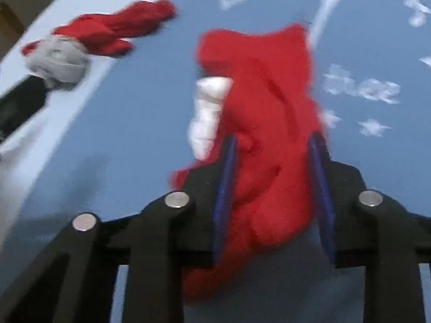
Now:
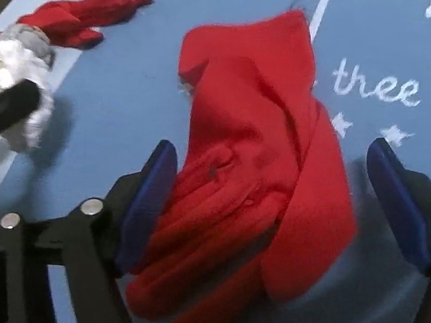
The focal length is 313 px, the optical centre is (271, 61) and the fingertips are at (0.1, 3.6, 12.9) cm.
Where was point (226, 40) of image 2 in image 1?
[241, 48]
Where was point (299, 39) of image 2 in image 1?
[298, 48]
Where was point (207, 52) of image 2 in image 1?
[222, 59]
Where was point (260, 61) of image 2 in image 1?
[268, 67]
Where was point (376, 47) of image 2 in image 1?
[367, 52]
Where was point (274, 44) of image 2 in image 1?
[280, 52]
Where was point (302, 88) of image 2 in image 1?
[300, 89]
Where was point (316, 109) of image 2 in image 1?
[309, 107]
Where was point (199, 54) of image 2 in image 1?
[216, 61]
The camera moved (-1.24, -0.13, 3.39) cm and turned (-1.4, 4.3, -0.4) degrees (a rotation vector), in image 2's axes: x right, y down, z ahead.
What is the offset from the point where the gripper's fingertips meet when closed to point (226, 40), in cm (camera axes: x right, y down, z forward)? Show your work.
Match in image 1: (241, 48)
Lens distortion: small
With the camera's turn undone = (241, 48) rotated by (1.4, -4.3, 0.4) degrees = (217, 40)
Parallax in x = 217 - 226 = -9 px, too small to triangulate
Depth by eye ~ 17.1 cm
Right of the camera = (x - centre x) * depth / focal length = (226 - 271) * 17.1 / 313 = -2.5 cm
Down from the camera = (y - centre y) * depth / focal length = (40 - 61) * 17.1 / 313 = -1.1 cm
Offset = (right, down, depth) - fingertips = (-2.5, -1.1, 17.1) - (0.1, 3.6, 12.9) = (-2.6, -4.7, 4.2) cm
Is that point where the fingertips would close? no
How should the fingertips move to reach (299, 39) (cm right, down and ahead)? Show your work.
Match in image 1: (298, 48)
Lens distortion: small
With the camera's turn undone = (298, 48) rotated by (1.4, -4.3, 0.4) degrees = (275, 40)
Parallax in x = 275 - 299 = -24 px
Pixels from centre = 275 - 271 = 4 px
Depth = (focal length * move right - pixels from centre * move ahead) / parallax = (313 * (-1.24) - 4 * 3.39) / (-24) = (-388.12 - 13.56) / (-24) = -401.68 / (-24) = 16.7 cm
Right of the camera = (x - centre x) * depth / focal length = (299 - 271) * 16.7 / 313 = 1.5 cm
Down from the camera = (y - centre y) * depth / focal length = (39 - 61) * 16.7 / 313 = -1.2 cm
Offset = (right, down, depth) - fingertips = (1.5, -1.2, 16.7) - (0.1, 3.6, 12.9) = (1.4, -4.8, 3.8) cm
Is that point where the fingertips would close? no
